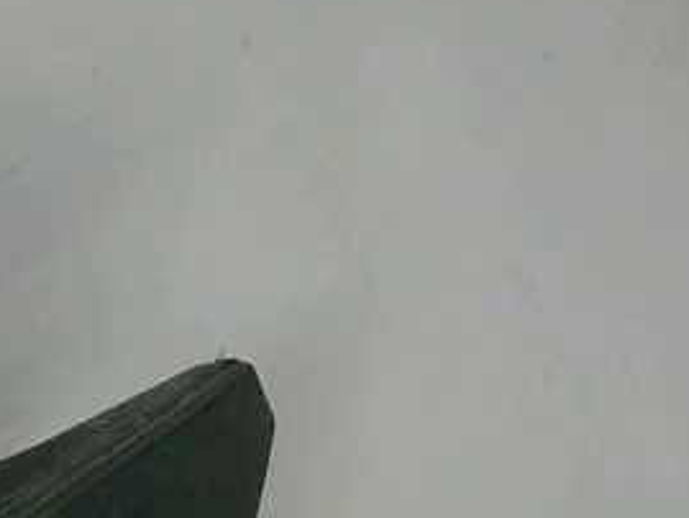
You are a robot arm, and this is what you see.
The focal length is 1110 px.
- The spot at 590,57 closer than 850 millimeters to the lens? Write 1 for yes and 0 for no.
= 1
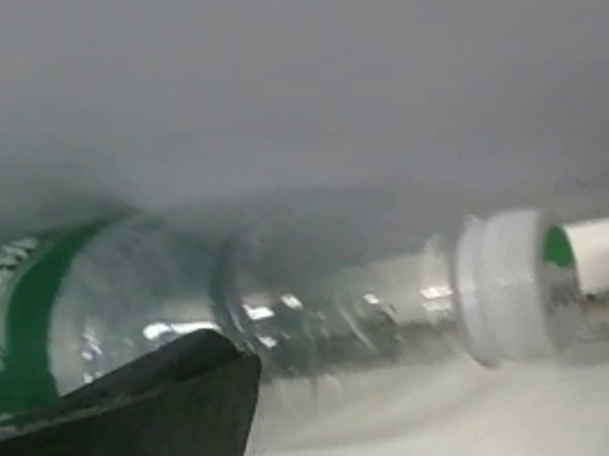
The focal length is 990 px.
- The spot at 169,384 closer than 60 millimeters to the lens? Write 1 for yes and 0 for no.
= 0
